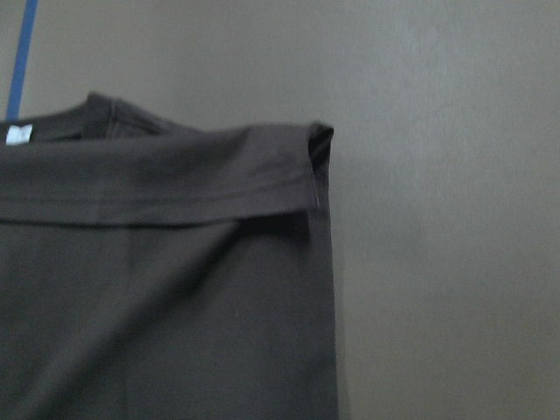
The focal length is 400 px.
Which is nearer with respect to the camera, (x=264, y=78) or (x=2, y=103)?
(x=264, y=78)

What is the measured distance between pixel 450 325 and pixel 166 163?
0.617ft

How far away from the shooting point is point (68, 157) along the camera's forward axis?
0.884ft

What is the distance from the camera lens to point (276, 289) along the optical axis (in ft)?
0.736

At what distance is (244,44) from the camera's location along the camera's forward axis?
0.269 metres

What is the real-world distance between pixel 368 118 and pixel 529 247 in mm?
111

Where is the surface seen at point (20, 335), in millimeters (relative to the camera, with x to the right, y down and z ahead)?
(-158, 77, 245)

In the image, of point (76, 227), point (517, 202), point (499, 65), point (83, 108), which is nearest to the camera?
point (517, 202)

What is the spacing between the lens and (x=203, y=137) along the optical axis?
0.838ft

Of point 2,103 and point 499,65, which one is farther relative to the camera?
point 2,103

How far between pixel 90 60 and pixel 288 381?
0.825ft

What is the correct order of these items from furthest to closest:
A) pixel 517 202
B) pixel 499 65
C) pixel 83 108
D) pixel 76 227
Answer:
pixel 83 108 > pixel 76 227 > pixel 499 65 > pixel 517 202

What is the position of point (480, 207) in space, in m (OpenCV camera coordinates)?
(0.107, 0.000, 0.218)

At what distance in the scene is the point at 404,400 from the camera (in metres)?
0.202

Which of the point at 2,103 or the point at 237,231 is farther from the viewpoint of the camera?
the point at 2,103

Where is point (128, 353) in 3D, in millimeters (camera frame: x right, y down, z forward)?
(-87, 82, 229)

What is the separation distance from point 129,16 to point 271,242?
0.651 ft

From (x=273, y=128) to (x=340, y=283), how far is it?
0.100 metres

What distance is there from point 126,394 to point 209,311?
0.065 meters

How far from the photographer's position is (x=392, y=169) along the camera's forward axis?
23.1cm

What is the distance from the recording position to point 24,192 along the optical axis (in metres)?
0.269

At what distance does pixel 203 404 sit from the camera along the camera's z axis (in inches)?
8.47

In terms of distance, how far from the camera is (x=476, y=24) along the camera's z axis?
0.245 meters
